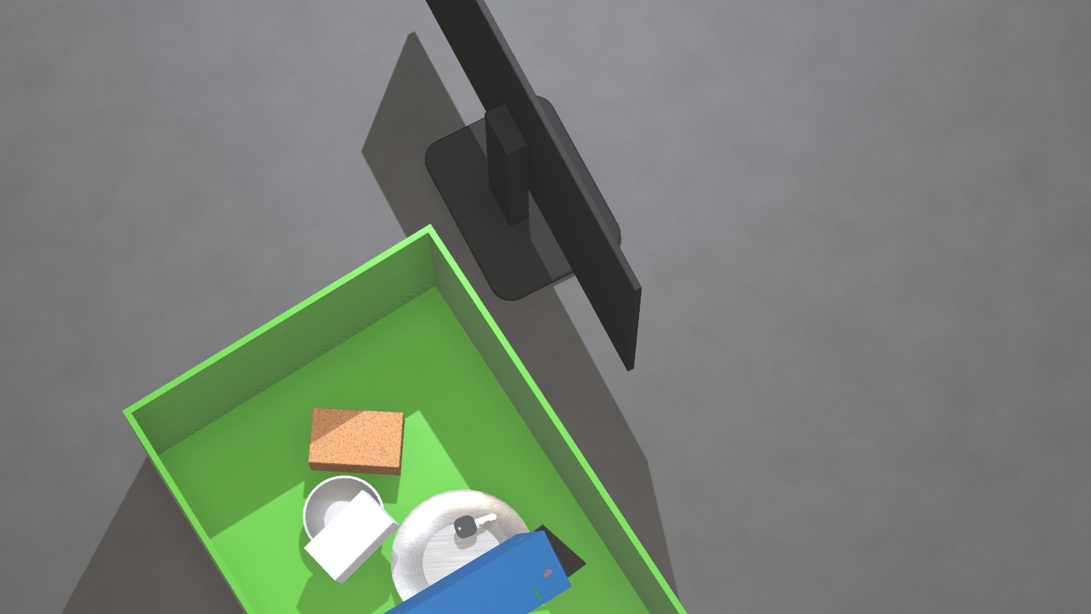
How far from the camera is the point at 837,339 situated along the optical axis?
12.085ft

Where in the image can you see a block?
(351,537)

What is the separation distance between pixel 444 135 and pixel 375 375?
0.309m

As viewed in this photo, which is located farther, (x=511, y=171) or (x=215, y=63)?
(x=215, y=63)

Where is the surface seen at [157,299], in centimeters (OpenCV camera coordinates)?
(-45.9, -0.9, 369.9)

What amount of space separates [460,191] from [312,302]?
1.074 feet

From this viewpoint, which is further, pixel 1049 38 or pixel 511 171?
pixel 1049 38

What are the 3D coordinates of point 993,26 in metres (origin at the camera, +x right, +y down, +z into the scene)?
(0.543, -0.341, 3.790)

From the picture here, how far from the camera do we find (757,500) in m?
3.631

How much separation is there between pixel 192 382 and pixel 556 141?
51.3 cm

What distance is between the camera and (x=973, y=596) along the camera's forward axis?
360.0 cm

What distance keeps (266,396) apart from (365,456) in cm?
15.2

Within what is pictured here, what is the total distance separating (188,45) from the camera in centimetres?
378.5

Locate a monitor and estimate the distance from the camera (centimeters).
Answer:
[527, 185], 359.4 centimeters

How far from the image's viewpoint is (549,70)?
3.775m

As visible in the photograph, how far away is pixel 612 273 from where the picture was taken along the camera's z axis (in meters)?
3.324

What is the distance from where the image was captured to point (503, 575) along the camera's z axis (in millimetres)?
3453

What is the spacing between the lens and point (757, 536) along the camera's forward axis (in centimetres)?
362.0
